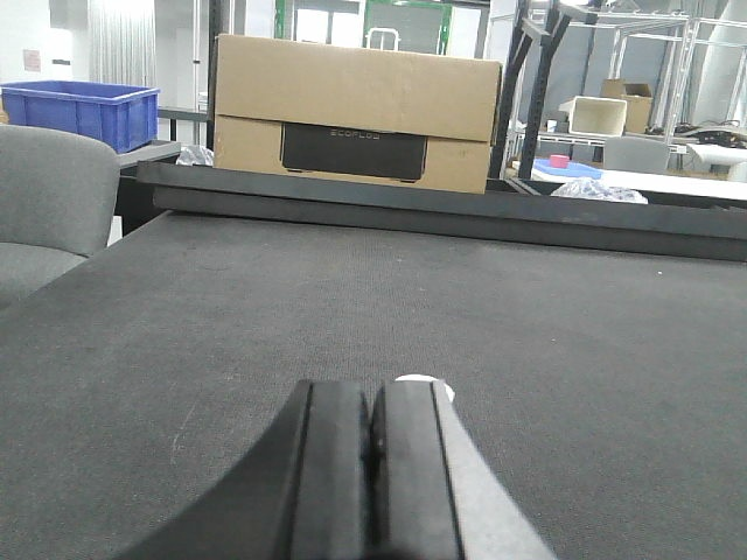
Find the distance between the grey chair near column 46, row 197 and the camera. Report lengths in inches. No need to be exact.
46 in.
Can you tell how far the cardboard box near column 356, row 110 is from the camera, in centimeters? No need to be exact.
93 cm.
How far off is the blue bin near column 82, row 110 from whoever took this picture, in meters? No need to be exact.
1.47 m.
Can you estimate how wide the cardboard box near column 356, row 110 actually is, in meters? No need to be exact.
0.22 m.
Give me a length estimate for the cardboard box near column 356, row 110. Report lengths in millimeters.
456 mm.
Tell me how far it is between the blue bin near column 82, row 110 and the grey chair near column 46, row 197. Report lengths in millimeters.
395 mm.
